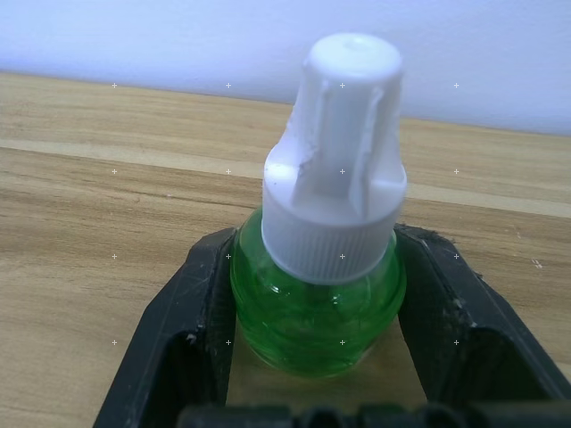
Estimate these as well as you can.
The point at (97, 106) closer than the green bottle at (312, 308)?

No

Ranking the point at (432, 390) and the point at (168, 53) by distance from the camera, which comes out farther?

The point at (168, 53)

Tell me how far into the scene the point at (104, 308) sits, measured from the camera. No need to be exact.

About 10 cm

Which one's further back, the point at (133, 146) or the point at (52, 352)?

The point at (133, 146)

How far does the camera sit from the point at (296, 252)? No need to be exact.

About 6 cm

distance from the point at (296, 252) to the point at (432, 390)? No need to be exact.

About 4 cm

